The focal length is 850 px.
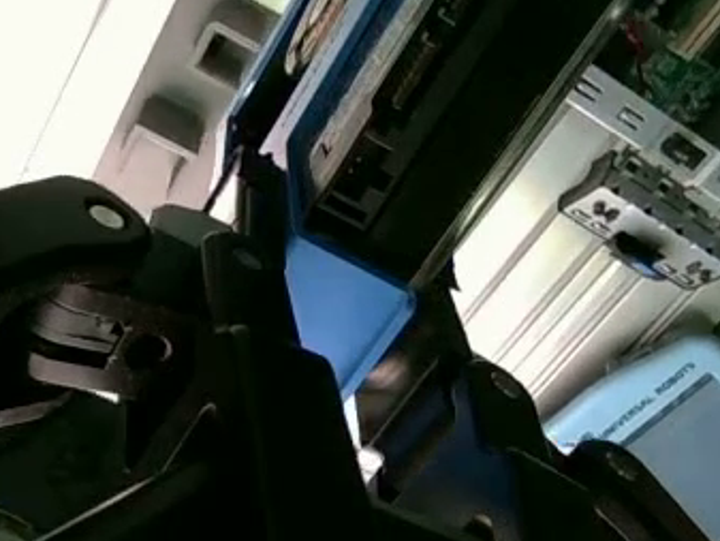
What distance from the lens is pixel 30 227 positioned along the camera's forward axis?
94 mm

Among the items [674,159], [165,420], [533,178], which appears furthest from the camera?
[533,178]

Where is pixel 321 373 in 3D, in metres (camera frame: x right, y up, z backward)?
(-0.004, -0.011, -0.094)

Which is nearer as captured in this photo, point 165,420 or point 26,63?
point 165,420

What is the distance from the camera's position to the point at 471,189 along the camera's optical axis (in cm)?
13.3

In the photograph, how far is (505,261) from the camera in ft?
1.850

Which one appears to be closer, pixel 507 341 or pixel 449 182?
pixel 449 182

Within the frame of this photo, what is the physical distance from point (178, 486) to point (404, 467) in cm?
5.4

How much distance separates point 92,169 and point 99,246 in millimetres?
431

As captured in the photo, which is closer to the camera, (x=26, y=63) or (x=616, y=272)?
(x=26, y=63)

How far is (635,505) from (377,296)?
0.154ft

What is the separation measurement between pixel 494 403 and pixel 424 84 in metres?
0.048

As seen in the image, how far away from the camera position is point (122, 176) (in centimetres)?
49.9

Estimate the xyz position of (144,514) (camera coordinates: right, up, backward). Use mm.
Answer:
(-19, -22, -74)

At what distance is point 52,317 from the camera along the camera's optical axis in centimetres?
9.9

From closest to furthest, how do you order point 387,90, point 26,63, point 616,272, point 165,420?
1. point 165,420
2. point 387,90
3. point 26,63
4. point 616,272

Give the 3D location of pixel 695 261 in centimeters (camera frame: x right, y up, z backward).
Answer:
(16.0, 0.4, -42.1)

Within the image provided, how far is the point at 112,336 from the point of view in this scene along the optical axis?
0.336ft

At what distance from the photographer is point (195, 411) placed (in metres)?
0.094

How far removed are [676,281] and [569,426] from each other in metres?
0.184

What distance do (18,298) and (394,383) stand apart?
67 mm

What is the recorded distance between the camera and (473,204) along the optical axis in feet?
0.441

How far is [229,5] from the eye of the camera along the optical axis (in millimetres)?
461
